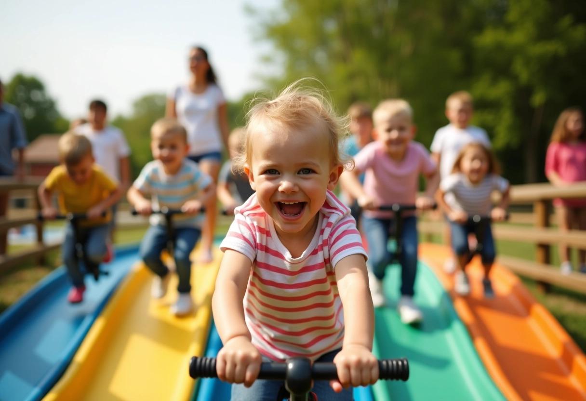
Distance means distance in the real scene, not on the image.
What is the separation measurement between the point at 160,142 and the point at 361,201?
1.65 meters

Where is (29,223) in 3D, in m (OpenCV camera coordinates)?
(-3.35, 0.30, 5.62)

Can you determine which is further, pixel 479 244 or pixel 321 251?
pixel 479 244

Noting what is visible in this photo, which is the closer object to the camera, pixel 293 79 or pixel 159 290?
pixel 159 290

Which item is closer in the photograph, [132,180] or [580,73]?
[580,73]

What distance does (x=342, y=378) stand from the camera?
1305mm

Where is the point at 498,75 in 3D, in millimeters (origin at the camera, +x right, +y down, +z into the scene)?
(8870, -5397, 19078)

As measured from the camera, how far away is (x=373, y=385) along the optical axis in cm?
268

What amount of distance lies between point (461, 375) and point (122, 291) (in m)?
2.72

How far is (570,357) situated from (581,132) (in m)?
4.07

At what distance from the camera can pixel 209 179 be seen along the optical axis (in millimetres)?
3740

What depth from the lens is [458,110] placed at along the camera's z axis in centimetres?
515

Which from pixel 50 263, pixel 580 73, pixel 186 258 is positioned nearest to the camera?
pixel 186 258

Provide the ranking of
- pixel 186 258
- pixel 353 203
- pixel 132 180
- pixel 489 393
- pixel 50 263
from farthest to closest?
pixel 132 180, pixel 50 263, pixel 353 203, pixel 186 258, pixel 489 393

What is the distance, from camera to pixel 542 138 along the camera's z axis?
20953 millimetres

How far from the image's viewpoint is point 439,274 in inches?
169

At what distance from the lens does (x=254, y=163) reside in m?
1.71

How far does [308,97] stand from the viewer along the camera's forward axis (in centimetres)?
184

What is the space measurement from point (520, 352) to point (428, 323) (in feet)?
2.14

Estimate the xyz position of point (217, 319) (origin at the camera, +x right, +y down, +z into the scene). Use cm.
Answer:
(-27, 43, 160)

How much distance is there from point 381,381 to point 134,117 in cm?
6559

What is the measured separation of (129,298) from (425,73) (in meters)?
17.4

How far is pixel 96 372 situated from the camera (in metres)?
2.87
